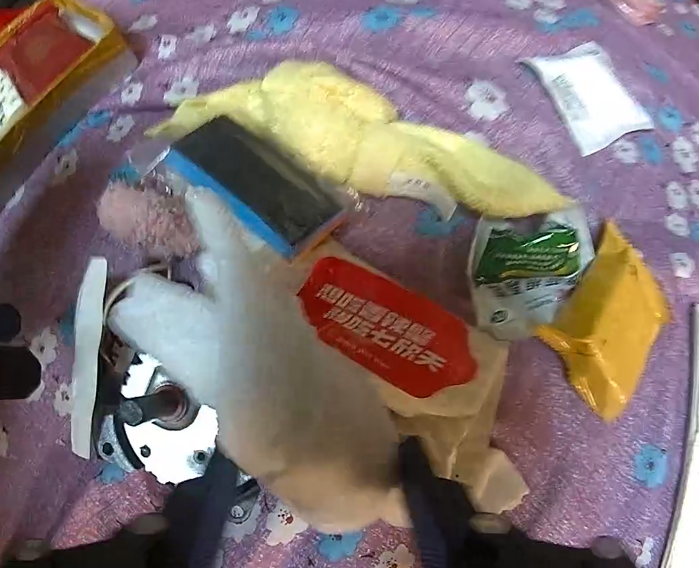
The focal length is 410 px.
[request] Which one's further back, the spot at pixel (157, 4) or the spot at pixel (62, 542)?
[reply] Between the spot at pixel (157, 4) and the spot at pixel (62, 542), the greater distance from the camera belongs to the spot at pixel (157, 4).
[request] Which one's further back, the spot at pixel (368, 77) or the spot at pixel (592, 447)?
[reply] Between the spot at pixel (368, 77) and the spot at pixel (592, 447), the greater distance from the camera belongs to the spot at pixel (368, 77).
[request] Which one's further back, the spot at pixel (599, 247) or the spot at pixel (149, 213)?
[reply] Between the spot at pixel (599, 247) and the spot at pixel (149, 213), the greater distance from the camera belongs to the spot at pixel (599, 247).
[request] The spot at pixel (62, 542) to the spot at pixel (539, 405), how far?
[reply] The distance of the spot at pixel (62, 542) from the spot at pixel (539, 405) is about 24.7 centimetres.
[request] Has the spot at pixel (539, 405) got more than 31 centimetres of space between it and the camera?
[reply] no
[request] How far is the spot at pixel (149, 213) away from the spot at pixel (599, 247)?
[reply] Going straight from the spot at pixel (149, 213) to the spot at pixel (599, 247) covers 21.0 centimetres.
[request] Using depth, how far is the spot at pixel (368, 77) from the spot at pixel (592, 447)?
[reply] As the crow flies, the spot at pixel (368, 77) to the spot at pixel (592, 447) is 21.4 centimetres.
